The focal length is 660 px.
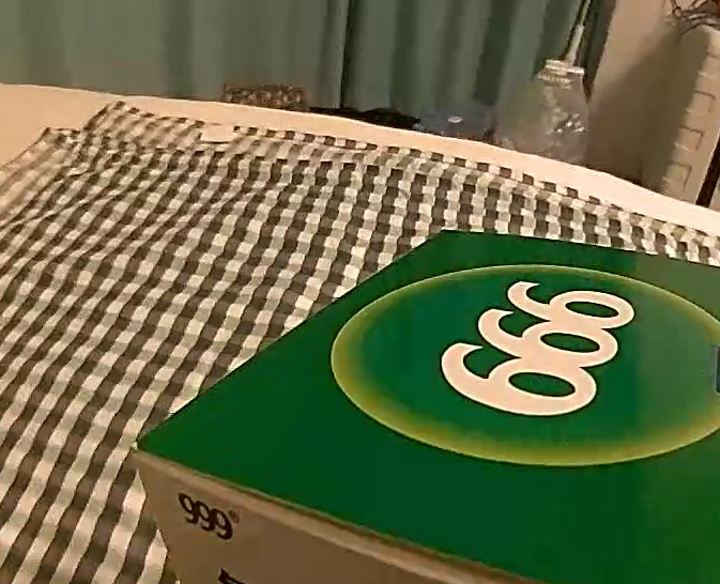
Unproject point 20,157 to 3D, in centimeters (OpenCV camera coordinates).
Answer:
(-30.2, -12.3, 51.9)

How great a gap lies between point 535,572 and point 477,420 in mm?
27

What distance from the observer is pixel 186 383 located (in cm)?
34.4

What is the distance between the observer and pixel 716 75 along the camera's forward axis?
4.696 ft

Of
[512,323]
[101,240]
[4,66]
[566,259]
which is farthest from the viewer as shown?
[4,66]

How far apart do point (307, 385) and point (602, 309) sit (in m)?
0.054

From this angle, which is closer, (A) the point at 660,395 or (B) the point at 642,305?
(A) the point at 660,395

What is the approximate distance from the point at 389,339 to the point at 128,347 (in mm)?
298

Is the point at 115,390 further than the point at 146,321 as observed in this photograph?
No

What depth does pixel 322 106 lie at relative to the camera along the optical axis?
2251 millimetres

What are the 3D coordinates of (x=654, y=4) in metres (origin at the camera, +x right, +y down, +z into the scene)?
(0.850, -0.915, 1.748)

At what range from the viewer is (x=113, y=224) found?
46.3 centimetres

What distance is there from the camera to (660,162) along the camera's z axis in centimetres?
169.6

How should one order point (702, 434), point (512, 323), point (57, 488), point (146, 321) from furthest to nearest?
point (146, 321)
point (57, 488)
point (512, 323)
point (702, 434)

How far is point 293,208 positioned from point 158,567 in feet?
0.911

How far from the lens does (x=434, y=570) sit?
0.060 meters

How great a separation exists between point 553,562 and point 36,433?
320 millimetres

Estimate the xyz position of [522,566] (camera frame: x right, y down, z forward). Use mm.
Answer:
(15, 26, 58)

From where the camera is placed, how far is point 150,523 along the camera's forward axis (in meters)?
0.277

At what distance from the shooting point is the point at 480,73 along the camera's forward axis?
2.111 m

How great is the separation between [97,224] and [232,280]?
12.8 cm

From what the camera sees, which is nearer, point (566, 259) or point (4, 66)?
point (566, 259)

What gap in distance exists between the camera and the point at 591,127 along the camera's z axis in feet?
6.583
